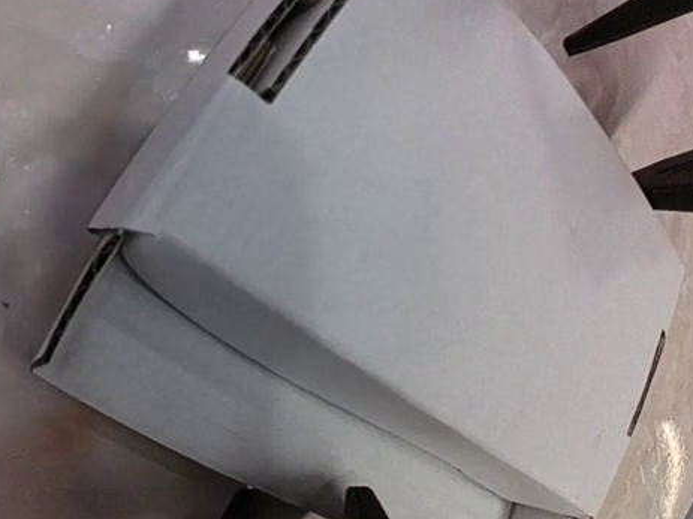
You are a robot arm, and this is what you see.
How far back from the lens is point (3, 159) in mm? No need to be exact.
about 72 millimetres
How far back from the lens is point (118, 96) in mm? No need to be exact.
about 82 millimetres
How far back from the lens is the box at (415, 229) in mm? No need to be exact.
about 80 millimetres
